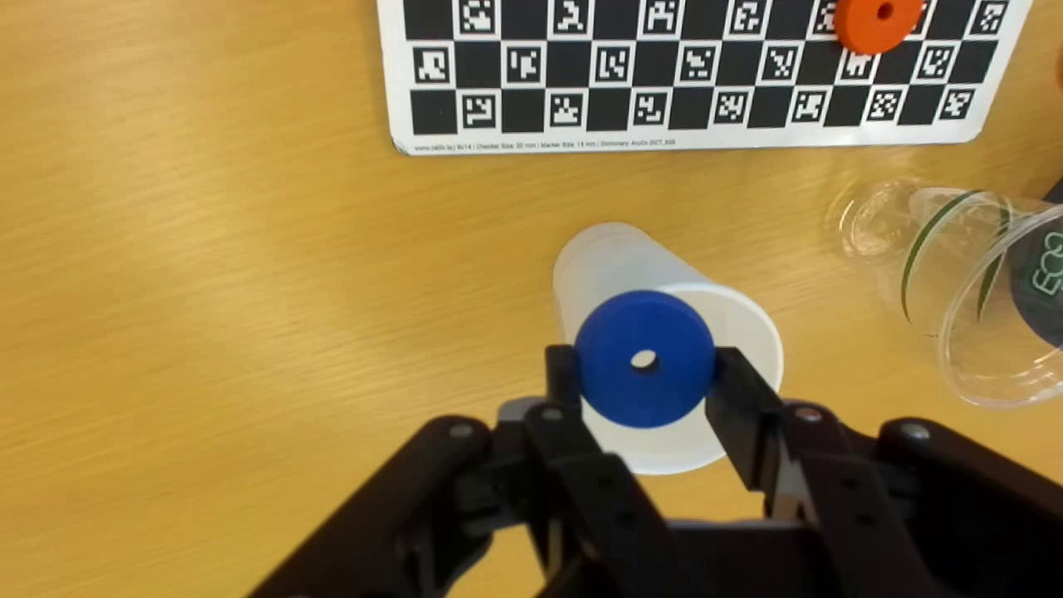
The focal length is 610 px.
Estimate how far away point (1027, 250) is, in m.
0.288
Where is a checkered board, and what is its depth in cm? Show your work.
Location: (521, 75)
Opposite edges: (385, 77), (1001, 77)
Size in pixels = 1001 - 385 = 616 px
True size ≈ 29.8 cm
Depth = focal length × true size / size in pixels = 610 × 29.8 / 616 = 29.5 cm
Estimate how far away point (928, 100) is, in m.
0.303
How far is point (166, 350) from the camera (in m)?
0.315
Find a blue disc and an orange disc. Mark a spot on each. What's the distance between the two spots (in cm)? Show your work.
Blue disc: at (644, 391), depth ≈ 15.6 cm
Orange disc: at (873, 38), depth ≈ 27.3 cm
Gap in the image plane ≈ 18.8 cm
Depth gap = 27.3 - 15.6 = 11.7 cm
Distance = √(gap in the image plane² + depth gap²) = √(18.8² + 11.7²) = 22.1 cm
